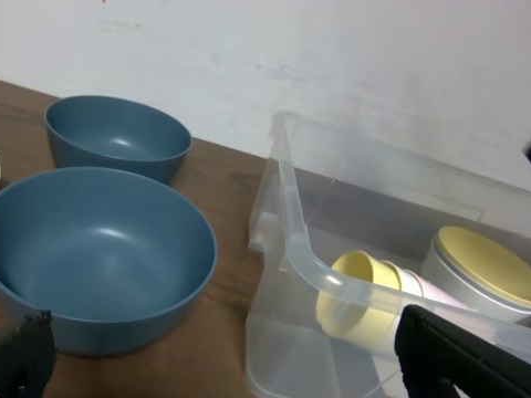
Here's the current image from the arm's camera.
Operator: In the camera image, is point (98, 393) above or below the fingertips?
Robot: In the camera image, point (98, 393) is below the fingertips.
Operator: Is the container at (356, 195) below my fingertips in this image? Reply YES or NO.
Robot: NO.
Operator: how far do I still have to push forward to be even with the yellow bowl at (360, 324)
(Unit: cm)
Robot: Around 6.9 centimeters to go.
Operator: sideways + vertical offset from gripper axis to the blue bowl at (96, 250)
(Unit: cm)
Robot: Move 10.9 centimeters left and 11.1 centimeters down.
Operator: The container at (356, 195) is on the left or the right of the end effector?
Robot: Looks like right.
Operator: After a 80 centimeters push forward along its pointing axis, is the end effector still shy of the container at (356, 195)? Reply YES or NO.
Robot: NO
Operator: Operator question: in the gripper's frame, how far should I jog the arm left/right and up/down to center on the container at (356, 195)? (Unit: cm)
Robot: You'd move 16.8 centimeters right and 11.4 centimeters down.
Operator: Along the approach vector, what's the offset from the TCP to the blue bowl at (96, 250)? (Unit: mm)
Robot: The blue bowl at (96, 250): 199 millimeters.
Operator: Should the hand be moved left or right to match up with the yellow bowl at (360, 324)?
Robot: right
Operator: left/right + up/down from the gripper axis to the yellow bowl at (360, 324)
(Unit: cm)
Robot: It's 7.5 centimeters right and 6.9 centimeters down.
